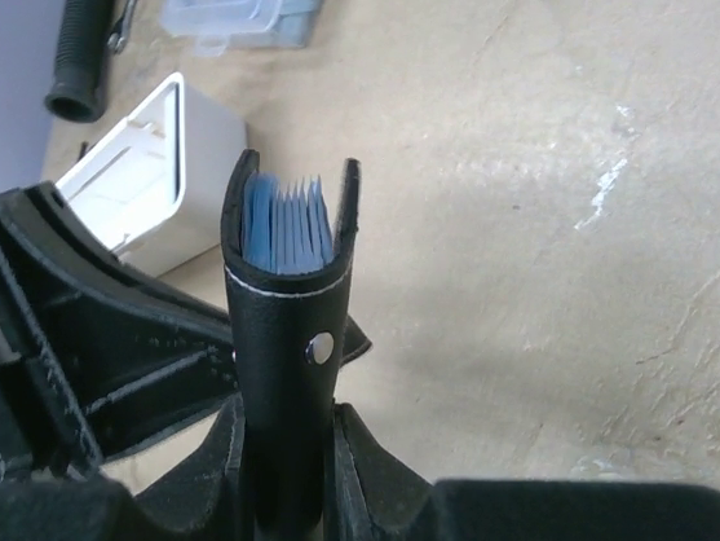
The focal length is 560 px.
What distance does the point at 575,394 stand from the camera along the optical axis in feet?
0.720

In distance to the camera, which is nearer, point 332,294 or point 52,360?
point 332,294

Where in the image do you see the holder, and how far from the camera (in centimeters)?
[292, 304], 8.0 centimeters

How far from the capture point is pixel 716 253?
0.656 ft

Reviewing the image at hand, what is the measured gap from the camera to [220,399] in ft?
0.685

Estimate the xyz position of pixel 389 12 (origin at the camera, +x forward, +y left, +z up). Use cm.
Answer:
(32.1, -1.6, 14.4)

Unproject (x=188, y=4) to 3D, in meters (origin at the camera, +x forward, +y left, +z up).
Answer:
(0.405, 0.126, 0.194)

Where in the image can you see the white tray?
[163,168]

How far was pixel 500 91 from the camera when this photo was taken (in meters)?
0.266

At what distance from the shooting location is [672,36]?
223mm

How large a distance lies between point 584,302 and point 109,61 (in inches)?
21.85

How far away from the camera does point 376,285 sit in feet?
0.954

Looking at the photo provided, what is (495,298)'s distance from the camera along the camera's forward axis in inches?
9.76

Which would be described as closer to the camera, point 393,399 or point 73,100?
point 393,399

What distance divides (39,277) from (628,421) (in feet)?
0.687

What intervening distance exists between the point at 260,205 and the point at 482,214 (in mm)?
188

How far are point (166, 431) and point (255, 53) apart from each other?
295 millimetres

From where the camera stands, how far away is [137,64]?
1.748 ft

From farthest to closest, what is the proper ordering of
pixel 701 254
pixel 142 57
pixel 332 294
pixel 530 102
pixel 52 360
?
pixel 142 57 → pixel 530 102 → pixel 701 254 → pixel 52 360 → pixel 332 294
